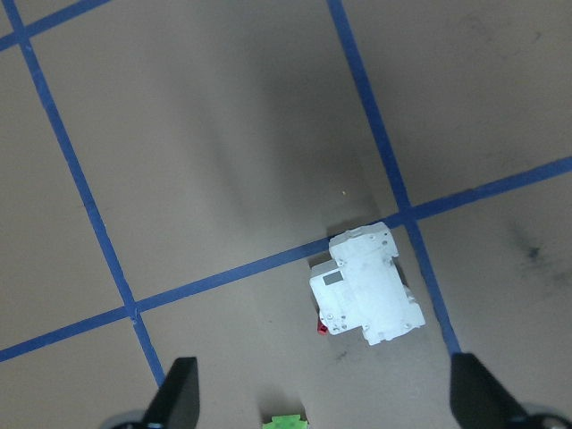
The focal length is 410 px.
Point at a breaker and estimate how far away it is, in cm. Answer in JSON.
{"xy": [366, 286], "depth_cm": 29.0}
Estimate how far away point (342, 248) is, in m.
0.288
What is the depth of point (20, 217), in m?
0.347
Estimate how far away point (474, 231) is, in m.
0.314
